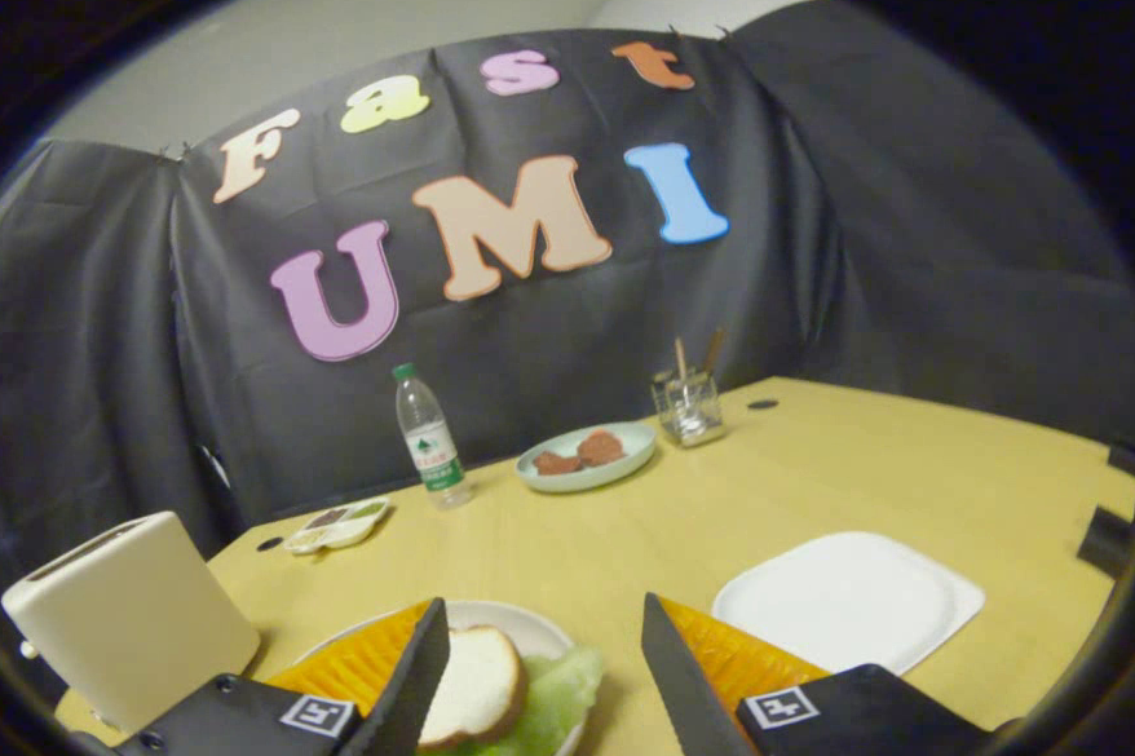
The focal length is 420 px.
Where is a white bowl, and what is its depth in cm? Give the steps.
Location: (635, 433)
Opposite edges: (519, 475), (654, 441)
Apparent span = √((654 - 519)² + (475 - 441)²) = 139 px
True span ≈ 20.8 cm
Distance from the camera = focal length × true span / apparent span = 420 × 20.8 / 139 = 62.8 cm
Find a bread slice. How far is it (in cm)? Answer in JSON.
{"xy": [473, 717], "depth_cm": 15.0}
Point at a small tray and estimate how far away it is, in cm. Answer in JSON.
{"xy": [341, 526], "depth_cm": 59.9}
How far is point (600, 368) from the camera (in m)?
0.89
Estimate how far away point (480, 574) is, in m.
0.40
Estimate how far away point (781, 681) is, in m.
0.08
